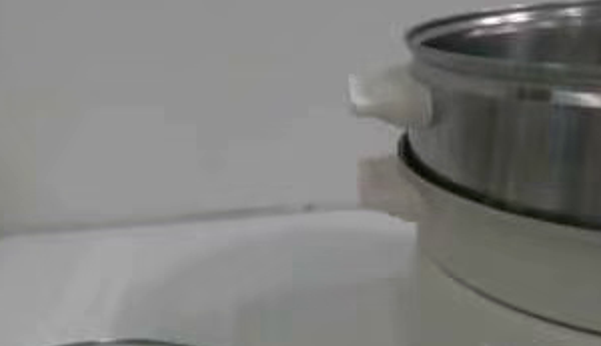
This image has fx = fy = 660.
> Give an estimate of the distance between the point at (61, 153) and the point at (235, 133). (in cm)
approx. 19.2 cm
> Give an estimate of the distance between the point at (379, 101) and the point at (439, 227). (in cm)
approx. 7.9 cm
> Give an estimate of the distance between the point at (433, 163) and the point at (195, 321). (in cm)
approx. 25.2 cm
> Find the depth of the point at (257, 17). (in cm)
approx. 67.7 cm
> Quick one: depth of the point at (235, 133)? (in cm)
approx. 71.2 cm
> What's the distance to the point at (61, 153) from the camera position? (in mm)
approx. 701 mm
